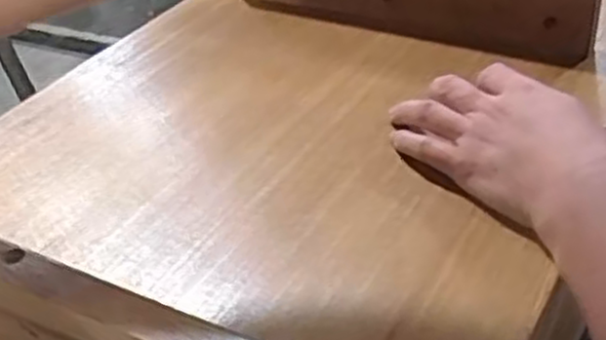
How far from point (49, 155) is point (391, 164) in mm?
223

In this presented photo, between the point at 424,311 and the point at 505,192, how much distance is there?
0.088 m

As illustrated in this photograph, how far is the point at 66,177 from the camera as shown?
1.604 ft

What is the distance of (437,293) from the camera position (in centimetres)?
37.8

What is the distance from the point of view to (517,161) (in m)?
0.410

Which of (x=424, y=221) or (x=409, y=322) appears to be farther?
(x=424, y=221)

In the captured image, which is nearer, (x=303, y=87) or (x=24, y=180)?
(x=24, y=180)

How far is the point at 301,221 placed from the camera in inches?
17.09

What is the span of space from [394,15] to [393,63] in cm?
6.2

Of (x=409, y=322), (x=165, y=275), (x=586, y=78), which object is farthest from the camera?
(x=586, y=78)

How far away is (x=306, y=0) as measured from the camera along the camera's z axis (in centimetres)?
65.3

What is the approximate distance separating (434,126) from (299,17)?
0.239 m

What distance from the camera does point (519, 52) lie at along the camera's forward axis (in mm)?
568

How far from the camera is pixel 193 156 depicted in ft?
1.633

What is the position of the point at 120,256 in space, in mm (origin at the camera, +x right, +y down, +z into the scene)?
(-99, 47, 422)

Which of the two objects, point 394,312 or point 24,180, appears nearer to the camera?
point 394,312

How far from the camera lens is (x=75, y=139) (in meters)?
0.522

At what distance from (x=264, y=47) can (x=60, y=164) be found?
0.627 ft

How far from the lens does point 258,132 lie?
51.0cm

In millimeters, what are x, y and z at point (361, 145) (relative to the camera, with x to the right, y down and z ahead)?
(38, -16, 490)

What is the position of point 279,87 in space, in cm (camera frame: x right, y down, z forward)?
(-1.6, -6.0, 55.6)

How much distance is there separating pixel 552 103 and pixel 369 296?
0.152 meters

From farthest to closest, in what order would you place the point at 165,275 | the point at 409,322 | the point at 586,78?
the point at 586,78 → the point at 165,275 → the point at 409,322
